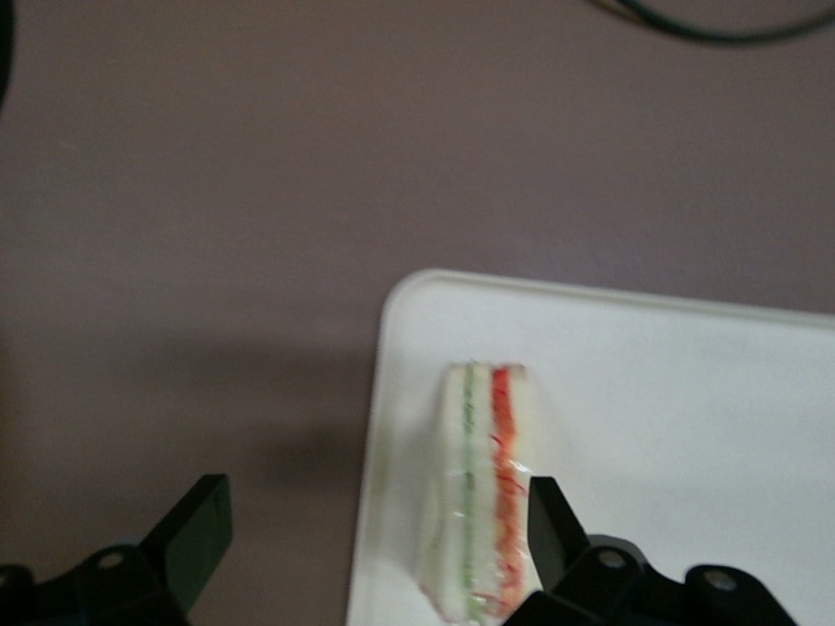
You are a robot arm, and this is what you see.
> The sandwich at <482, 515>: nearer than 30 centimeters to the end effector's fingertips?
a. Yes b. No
a
